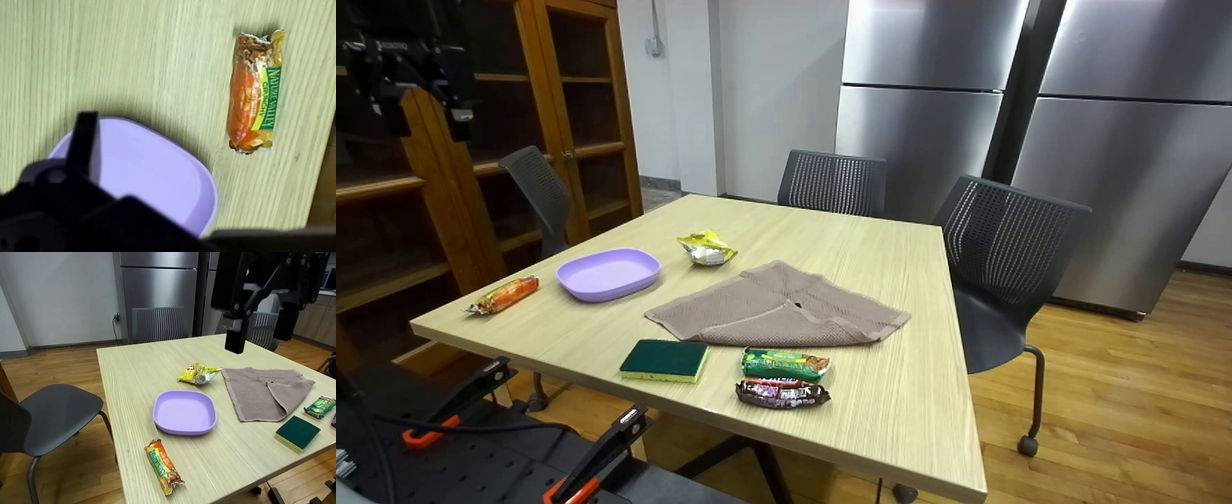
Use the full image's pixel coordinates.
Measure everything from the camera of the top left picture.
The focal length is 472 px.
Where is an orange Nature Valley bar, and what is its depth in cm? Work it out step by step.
Position in the image: (254, 96)
Edges: (248, 154), (260, 35)
Apparent size = sqrt((260 - 248)^2 + (154 - 35)^2) = 120 px
Real size: about 12.2 cm
Distance = focal length * real size / apparent size = 472 * 12.2 / 120 = 48.0 cm
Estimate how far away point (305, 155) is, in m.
0.51
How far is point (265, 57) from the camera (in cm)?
44.7
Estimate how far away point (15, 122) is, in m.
0.49
